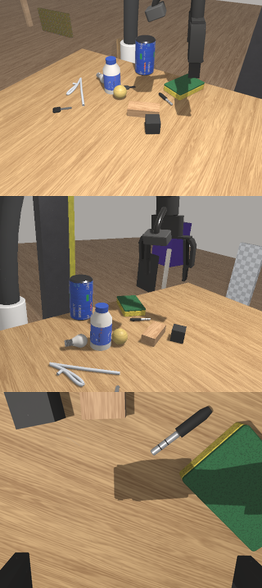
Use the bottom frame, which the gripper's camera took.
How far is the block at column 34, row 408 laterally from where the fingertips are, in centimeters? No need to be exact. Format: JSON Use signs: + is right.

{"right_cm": -7}

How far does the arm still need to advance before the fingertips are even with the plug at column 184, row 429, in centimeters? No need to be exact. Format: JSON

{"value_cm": 12}

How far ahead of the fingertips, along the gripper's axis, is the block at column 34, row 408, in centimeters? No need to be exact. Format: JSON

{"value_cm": 10}

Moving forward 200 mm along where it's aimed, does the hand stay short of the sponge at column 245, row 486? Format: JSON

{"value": false}

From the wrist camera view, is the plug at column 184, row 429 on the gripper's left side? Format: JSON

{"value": false}

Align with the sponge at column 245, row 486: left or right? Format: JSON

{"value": "right"}

